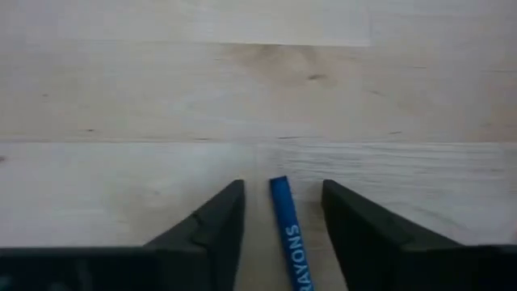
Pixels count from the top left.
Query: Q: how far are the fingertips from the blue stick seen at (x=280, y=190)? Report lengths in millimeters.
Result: 10
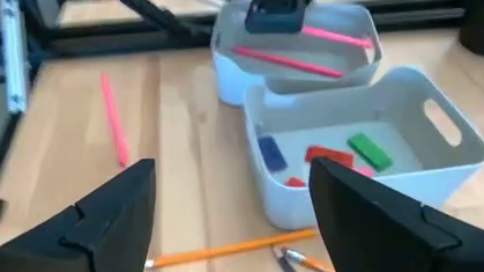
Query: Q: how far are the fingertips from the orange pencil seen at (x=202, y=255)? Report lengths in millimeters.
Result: 258
